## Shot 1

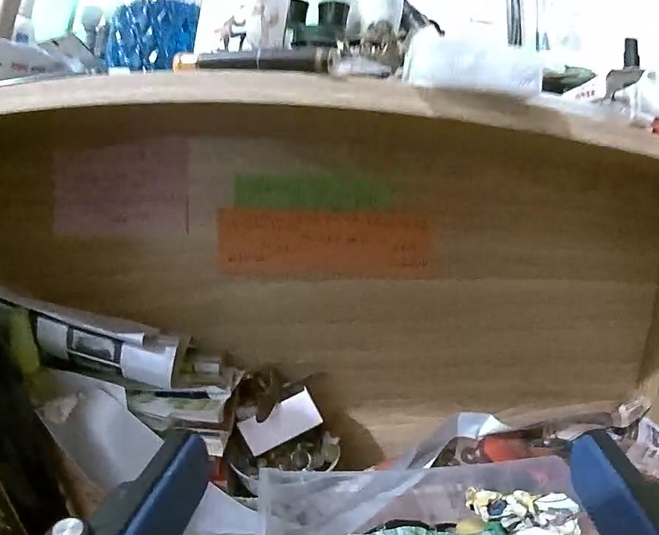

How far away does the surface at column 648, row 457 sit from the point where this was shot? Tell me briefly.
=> About 42.6 cm from the camera.
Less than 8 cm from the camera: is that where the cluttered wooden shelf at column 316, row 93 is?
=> no
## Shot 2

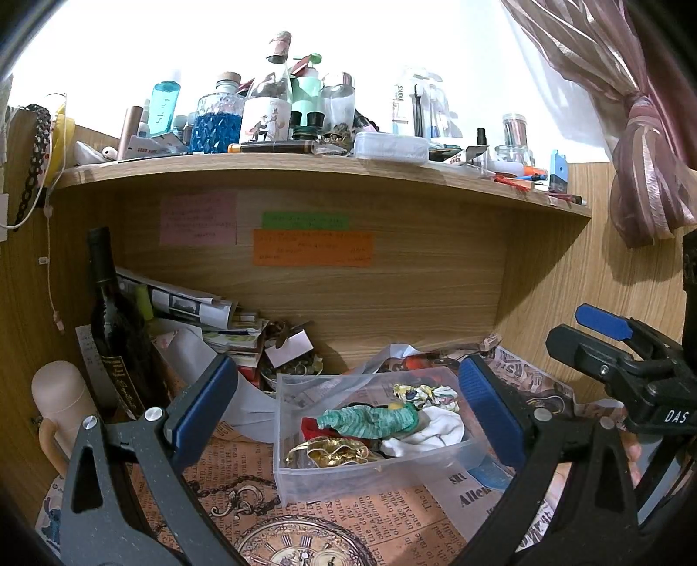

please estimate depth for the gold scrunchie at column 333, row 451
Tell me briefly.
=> Looks like 21.2 cm.
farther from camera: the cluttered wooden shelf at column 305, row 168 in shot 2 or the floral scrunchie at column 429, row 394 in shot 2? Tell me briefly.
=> the floral scrunchie
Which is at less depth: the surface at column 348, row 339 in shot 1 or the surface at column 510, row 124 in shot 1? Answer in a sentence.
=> The surface at column 510, row 124 in shot 1 sits closer.
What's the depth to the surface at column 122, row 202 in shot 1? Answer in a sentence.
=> The depth is 41.0 cm.
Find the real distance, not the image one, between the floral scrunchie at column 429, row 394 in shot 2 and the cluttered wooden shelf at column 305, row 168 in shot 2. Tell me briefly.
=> Estimated: 28.4 cm.
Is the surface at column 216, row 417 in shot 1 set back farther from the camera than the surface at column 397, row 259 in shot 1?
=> no
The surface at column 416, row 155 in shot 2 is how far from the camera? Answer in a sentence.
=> It's roughly 20.8 cm from the lens.
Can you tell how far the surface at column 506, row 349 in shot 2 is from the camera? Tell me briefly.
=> Somewhere near 52.1 cm.
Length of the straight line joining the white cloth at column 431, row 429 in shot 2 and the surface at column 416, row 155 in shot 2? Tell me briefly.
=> About 28.8 cm.
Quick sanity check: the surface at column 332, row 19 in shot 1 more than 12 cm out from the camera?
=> yes
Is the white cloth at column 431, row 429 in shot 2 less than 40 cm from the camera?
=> yes
